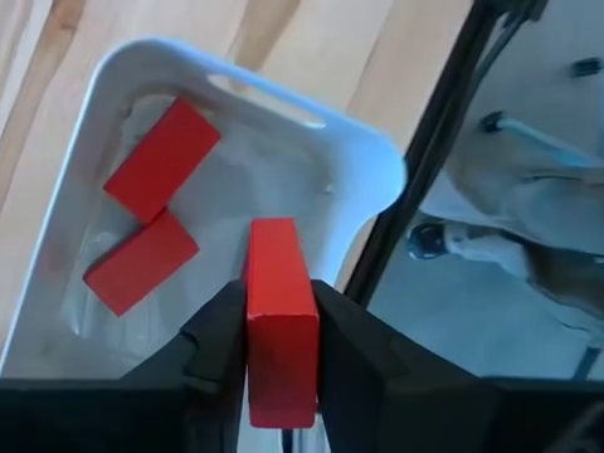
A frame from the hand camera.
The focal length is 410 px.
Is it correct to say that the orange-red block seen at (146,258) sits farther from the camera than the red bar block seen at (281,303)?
yes
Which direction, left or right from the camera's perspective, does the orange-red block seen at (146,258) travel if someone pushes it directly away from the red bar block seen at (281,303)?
left
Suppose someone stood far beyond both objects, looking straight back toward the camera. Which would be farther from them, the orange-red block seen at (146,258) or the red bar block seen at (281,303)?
the red bar block
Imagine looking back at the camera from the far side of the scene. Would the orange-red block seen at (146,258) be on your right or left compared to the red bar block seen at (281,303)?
right
